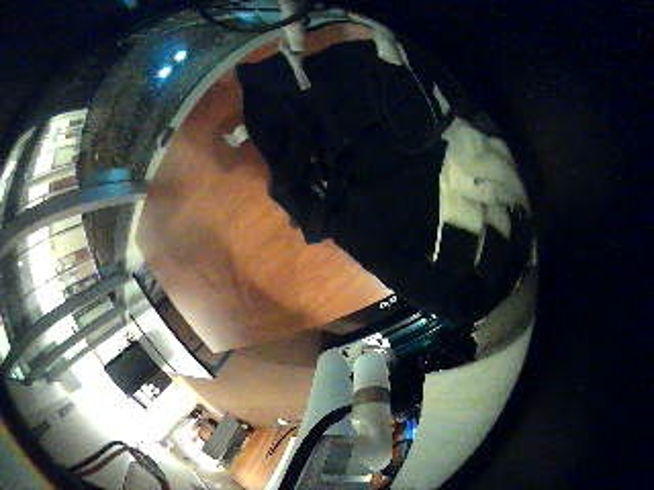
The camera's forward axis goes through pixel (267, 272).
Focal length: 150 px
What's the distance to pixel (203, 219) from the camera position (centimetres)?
approximately 34cm
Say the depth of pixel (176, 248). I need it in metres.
approximately 0.42m
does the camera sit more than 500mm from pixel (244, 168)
no
